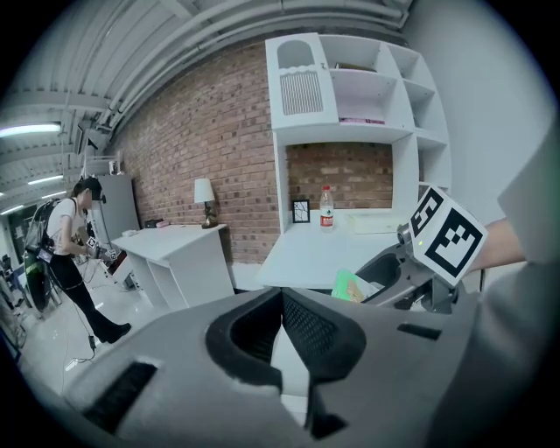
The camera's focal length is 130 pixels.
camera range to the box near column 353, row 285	0.182 meters
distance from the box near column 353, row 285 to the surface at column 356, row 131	0.723 meters
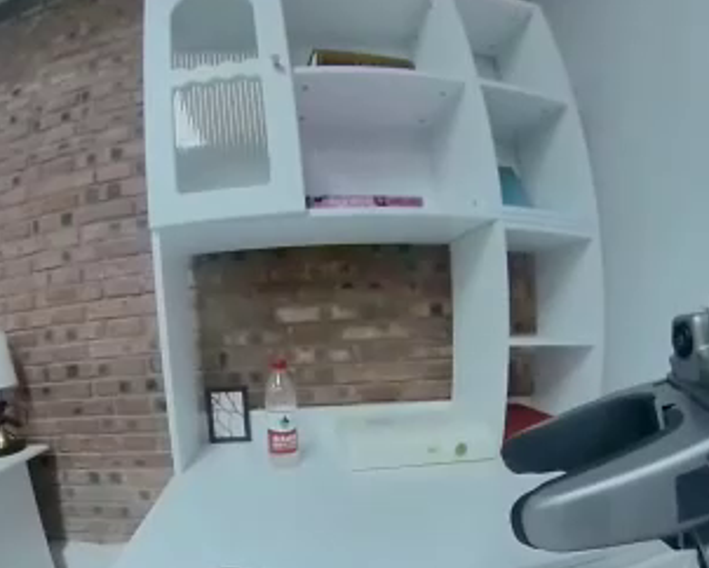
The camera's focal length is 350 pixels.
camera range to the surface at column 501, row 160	1.124 meters
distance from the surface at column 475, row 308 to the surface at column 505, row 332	0.121 meters
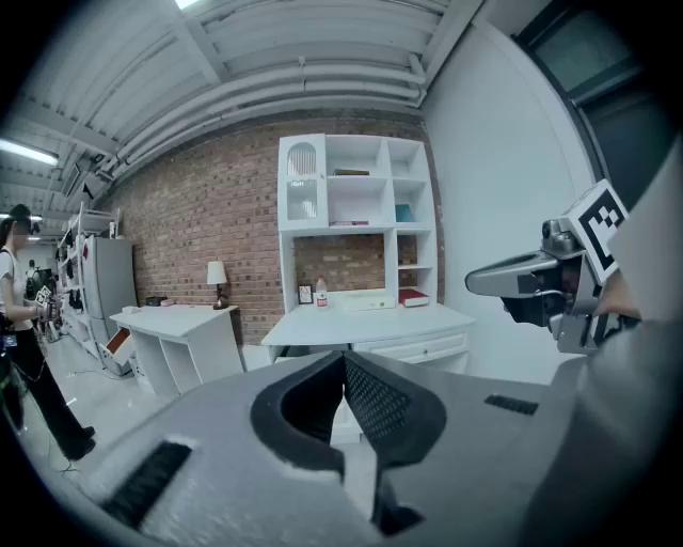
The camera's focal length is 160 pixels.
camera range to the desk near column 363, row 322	0.801 meters
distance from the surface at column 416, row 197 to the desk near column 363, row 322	1.006 meters
